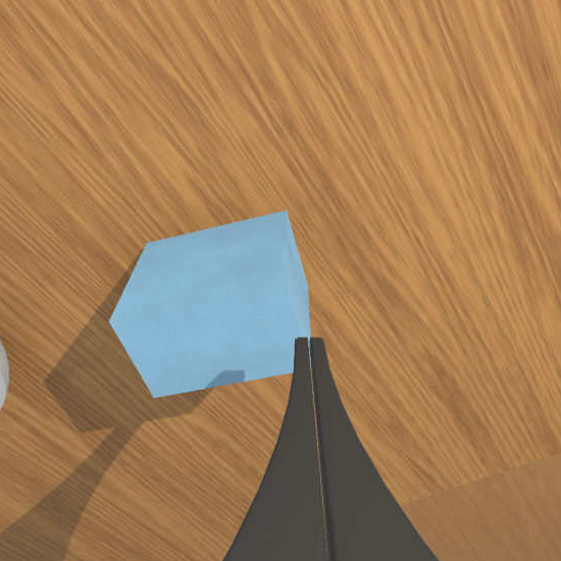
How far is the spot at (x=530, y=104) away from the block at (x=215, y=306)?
It's about 0.143 meters.
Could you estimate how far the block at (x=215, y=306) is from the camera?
0.174 meters, roughly.
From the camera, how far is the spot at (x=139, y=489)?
It's about 0.334 meters away.
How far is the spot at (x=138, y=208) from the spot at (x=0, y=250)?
Somewhere around 0.071 meters.
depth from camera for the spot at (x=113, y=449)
Looks like 0.310 meters.
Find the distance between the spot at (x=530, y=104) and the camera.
It's about 0.189 meters away.
